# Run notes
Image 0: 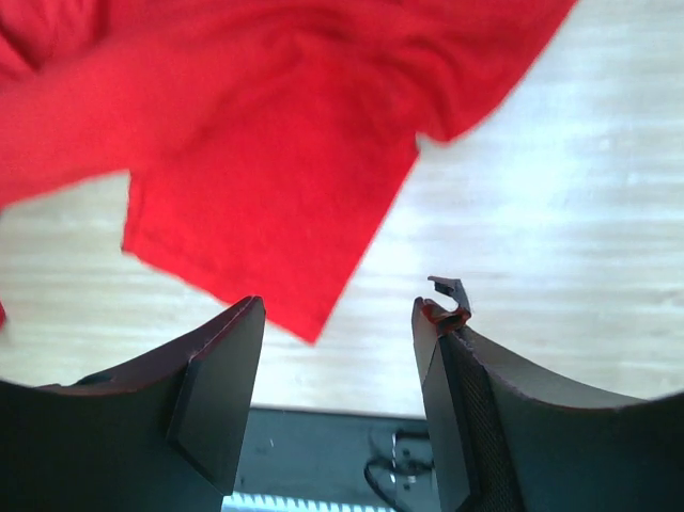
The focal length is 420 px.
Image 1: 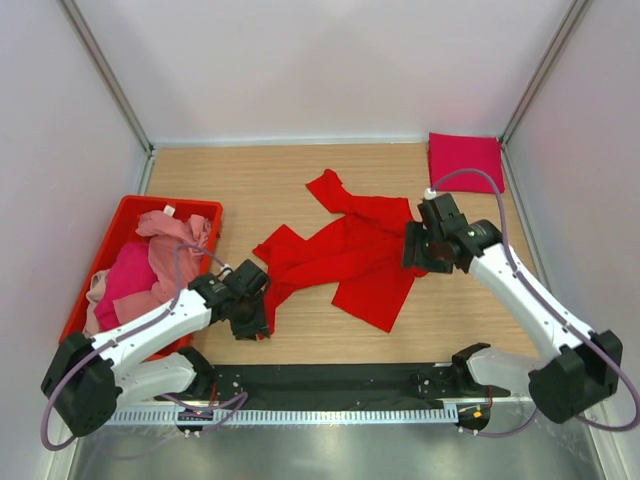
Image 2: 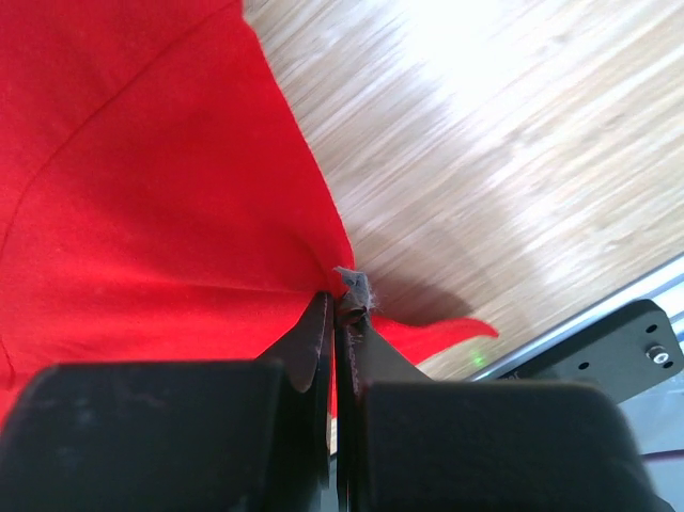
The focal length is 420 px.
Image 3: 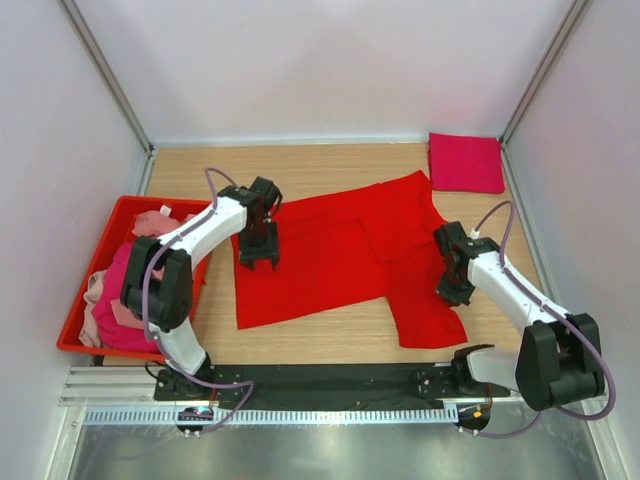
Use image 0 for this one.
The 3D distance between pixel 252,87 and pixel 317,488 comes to 344 mm.
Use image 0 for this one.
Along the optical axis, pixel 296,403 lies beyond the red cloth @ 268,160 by 81 mm.
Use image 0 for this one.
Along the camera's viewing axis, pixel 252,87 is 245 mm out.
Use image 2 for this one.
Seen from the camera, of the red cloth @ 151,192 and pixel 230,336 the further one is pixel 230,336.
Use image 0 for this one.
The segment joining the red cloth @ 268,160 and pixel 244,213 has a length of 41 mm.
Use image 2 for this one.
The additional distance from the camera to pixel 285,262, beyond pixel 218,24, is 46 mm.
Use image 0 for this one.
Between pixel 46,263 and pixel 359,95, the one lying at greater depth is pixel 46,263.
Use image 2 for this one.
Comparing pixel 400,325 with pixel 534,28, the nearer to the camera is pixel 534,28.
